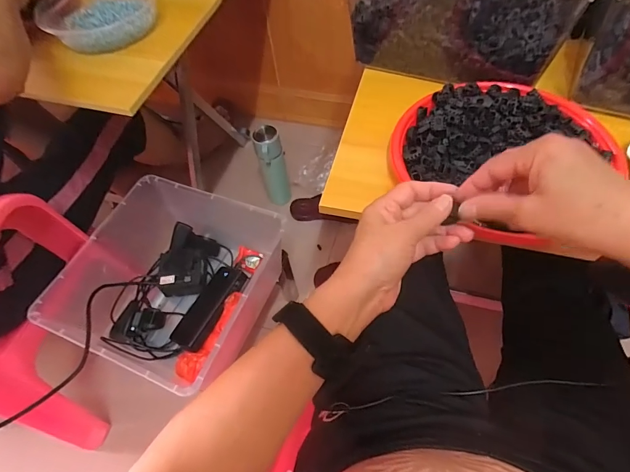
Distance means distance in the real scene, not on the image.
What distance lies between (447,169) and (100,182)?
61.2 cm

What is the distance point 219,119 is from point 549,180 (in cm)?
97.8

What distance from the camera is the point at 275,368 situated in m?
0.270

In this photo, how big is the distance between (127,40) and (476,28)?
0.550 m

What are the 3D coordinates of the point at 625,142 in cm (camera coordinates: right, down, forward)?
(35.6, -10.7, 42.4)

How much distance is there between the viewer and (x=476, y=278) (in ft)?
2.794

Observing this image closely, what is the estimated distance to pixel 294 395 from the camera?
275mm

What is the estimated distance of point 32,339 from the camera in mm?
611

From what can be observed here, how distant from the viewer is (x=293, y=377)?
0.272 metres

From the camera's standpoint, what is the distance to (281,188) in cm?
103.7

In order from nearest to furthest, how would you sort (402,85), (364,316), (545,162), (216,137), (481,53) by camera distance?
(545,162)
(364,316)
(481,53)
(402,85)
(216,137)

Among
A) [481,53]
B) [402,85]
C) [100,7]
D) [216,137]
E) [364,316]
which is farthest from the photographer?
[216,137]

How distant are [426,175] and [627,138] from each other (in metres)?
0.243

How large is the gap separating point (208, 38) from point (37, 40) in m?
0.584

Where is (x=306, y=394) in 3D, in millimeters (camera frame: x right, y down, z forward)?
(-7, 120, 280)

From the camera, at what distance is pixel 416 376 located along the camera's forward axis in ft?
1.312

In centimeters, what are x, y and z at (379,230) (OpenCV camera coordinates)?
(5.2, -0.4, 29.7)

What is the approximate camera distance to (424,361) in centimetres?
40.6

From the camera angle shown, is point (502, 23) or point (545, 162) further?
point (502, 23)

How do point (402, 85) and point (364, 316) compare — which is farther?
point (402, 85)

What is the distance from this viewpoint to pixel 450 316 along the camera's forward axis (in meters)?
0.447

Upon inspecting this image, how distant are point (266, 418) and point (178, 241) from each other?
531 mm

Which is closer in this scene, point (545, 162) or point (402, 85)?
point (545, 162)
